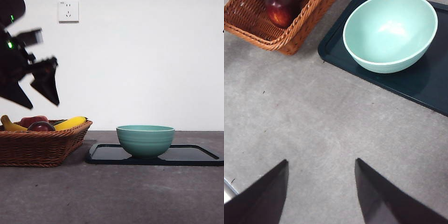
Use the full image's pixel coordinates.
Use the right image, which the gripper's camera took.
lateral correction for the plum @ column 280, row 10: Left
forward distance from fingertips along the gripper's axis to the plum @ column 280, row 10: 12.3 in
